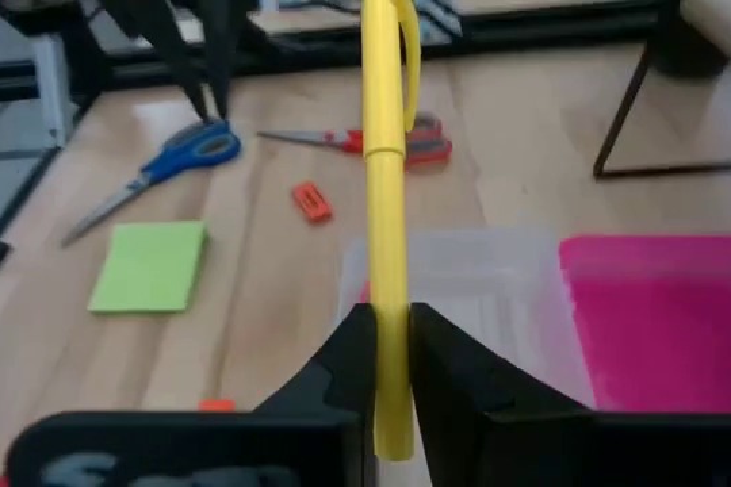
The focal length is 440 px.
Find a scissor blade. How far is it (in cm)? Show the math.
Location: (134, 188)
Edge pixels: (60, 242), (144, 181)
Span in the image = sqrt((144 - 60)^2 + (242 - 181)^2) = 104 px
Actual span: about 8.8 cm
Depth = focal length * actual span / span in the image = 440 * 8.8 / 104 = 37.2 cm
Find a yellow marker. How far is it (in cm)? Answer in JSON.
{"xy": [387, 119], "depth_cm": 10.7}
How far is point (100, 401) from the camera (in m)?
0.28
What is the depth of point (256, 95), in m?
0.50
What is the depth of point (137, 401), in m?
0.28
